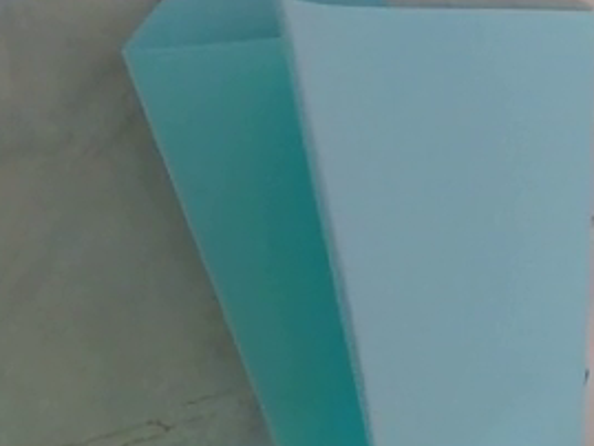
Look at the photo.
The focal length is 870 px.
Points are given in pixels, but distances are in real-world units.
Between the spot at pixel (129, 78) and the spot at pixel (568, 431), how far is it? approx. 9 cm
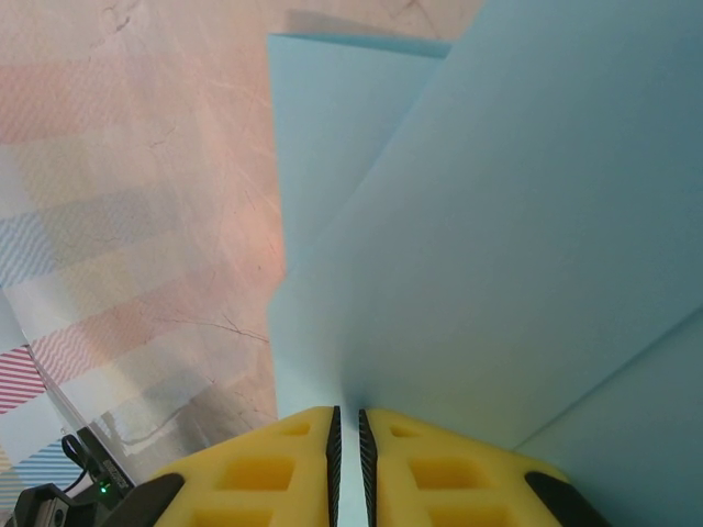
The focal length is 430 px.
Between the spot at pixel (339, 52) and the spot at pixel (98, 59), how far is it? approx. 9 cm
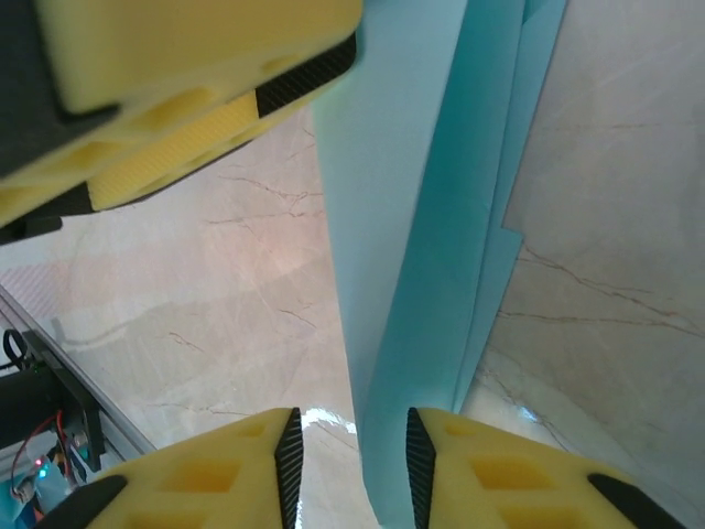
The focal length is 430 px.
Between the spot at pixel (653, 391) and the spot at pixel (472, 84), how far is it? approx. 7 cm
